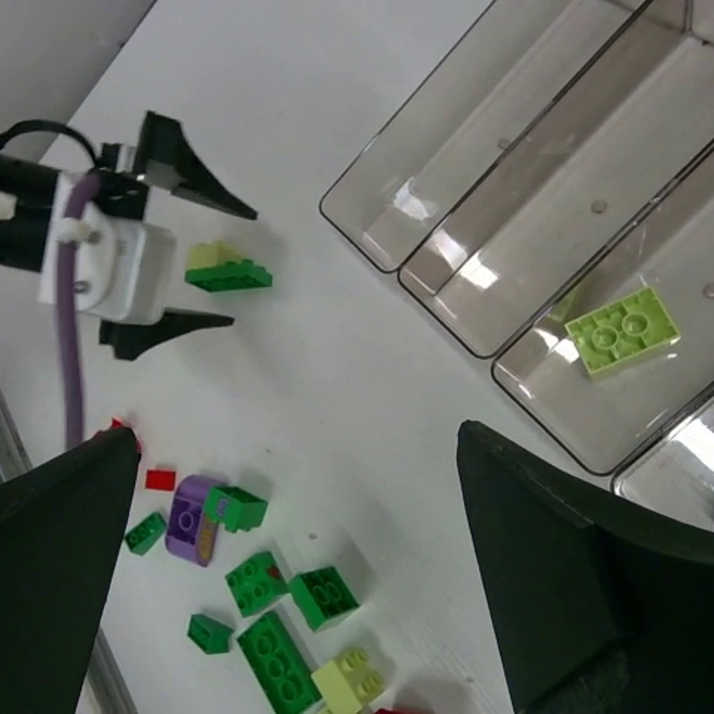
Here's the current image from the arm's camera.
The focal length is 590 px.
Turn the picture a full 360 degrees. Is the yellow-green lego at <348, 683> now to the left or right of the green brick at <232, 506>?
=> right
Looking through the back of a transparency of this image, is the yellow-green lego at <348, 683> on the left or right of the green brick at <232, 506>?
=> left
